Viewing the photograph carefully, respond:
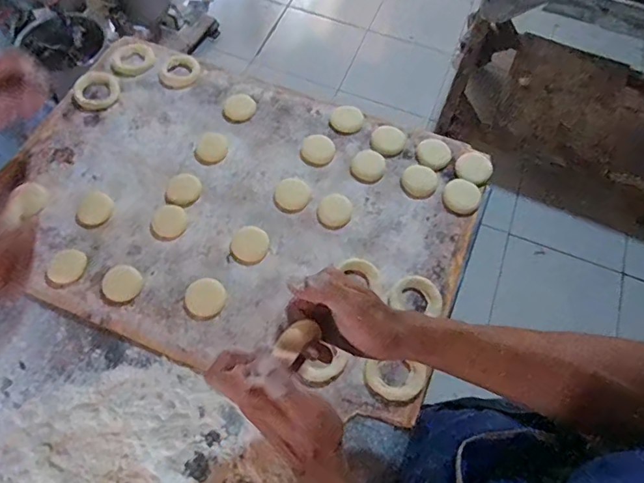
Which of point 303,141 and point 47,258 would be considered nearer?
point 47,258

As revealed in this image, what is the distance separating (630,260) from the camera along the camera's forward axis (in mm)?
1588

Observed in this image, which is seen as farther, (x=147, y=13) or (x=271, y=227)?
(x=147, y=13)

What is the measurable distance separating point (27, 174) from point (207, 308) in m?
0.327

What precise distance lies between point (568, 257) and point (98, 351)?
153.4 centimetres

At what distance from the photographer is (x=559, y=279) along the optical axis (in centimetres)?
161.1

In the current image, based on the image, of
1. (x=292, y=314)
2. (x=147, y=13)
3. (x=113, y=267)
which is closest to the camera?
(x=292, y=314)

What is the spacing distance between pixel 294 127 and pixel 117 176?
0.256 m

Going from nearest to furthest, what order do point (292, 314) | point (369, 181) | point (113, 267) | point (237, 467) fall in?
point (292, 314), point (237, 467), point (113, 267), point (369, 181)

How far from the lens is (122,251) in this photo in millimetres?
573

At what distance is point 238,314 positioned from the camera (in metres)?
0.545

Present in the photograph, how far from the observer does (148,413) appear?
49.6cm

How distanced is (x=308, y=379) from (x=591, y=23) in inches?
49.16

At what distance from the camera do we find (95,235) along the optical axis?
0.579m

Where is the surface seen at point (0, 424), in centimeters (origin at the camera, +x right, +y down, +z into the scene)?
(-34.7, 19.8, 48.7)

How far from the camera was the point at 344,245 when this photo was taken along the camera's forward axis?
58.9 centimetres

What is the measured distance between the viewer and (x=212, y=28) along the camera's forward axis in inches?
79.09

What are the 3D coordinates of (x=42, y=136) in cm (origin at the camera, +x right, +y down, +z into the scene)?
(-40.5, -15.3, 65.7)

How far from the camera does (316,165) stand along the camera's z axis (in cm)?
64.4

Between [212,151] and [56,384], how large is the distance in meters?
0.347

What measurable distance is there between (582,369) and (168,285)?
43.6cm

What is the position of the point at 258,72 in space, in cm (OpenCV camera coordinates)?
(-29.6, -78.2, 213.2)

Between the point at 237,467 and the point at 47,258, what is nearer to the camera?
the point at 237,467
